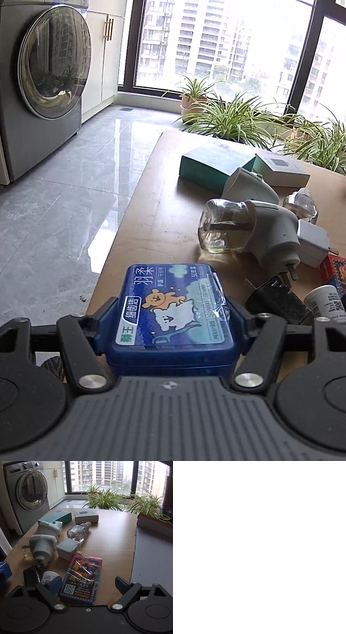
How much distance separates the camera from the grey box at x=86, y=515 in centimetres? 30.6 cm.
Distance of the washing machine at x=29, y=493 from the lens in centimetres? 81.8 cm.
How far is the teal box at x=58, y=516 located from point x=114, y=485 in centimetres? 166.4 cm.
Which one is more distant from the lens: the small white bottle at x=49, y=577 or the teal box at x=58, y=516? The teal box.
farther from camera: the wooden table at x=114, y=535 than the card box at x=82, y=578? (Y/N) Y.
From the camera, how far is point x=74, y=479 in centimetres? 155.6 cm.
